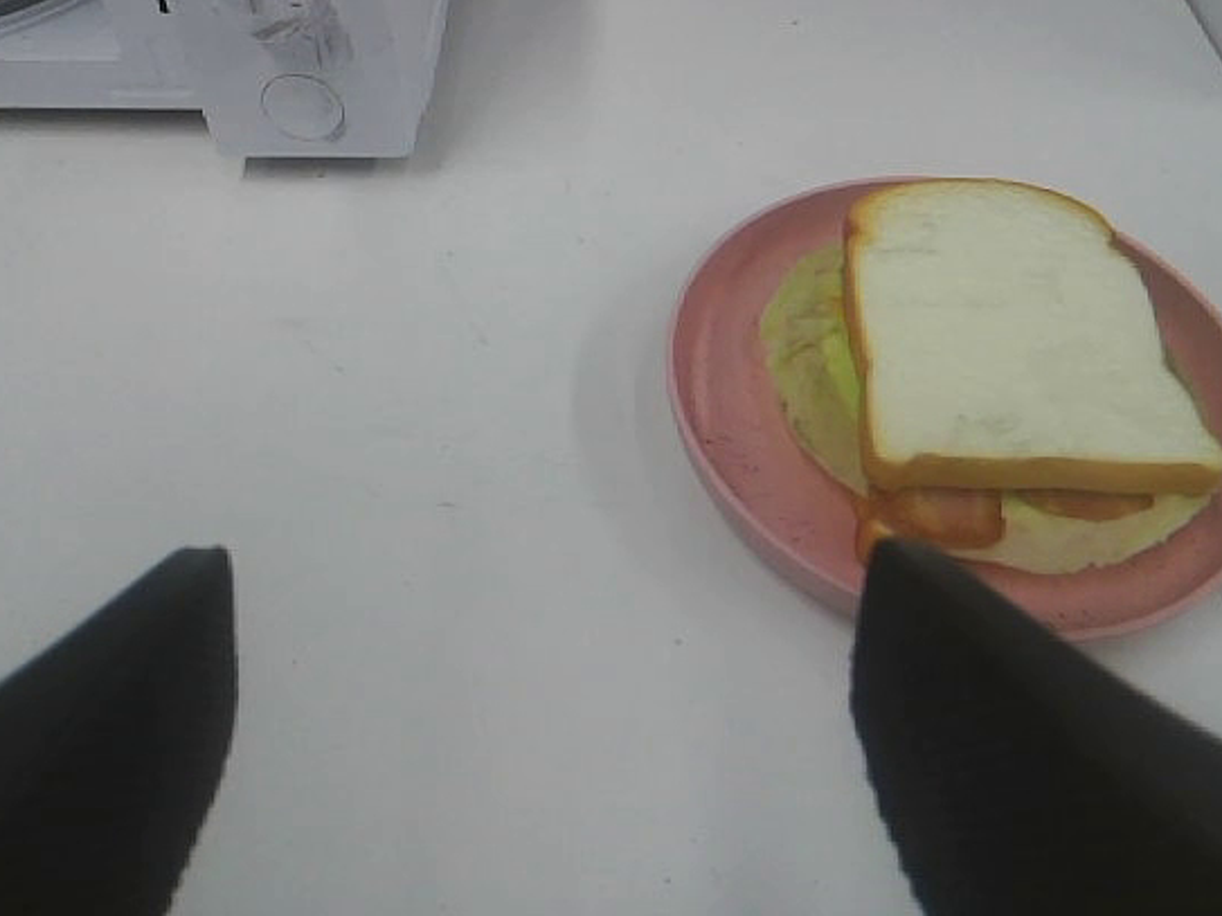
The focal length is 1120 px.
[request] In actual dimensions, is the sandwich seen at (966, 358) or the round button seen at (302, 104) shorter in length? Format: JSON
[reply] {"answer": "round button"}
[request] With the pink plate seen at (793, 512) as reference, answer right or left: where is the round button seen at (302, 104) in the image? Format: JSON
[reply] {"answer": "left"}
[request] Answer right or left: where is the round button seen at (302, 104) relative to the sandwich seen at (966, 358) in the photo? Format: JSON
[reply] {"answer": "left"}
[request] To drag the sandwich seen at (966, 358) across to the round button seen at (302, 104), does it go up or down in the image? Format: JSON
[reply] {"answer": "up"}
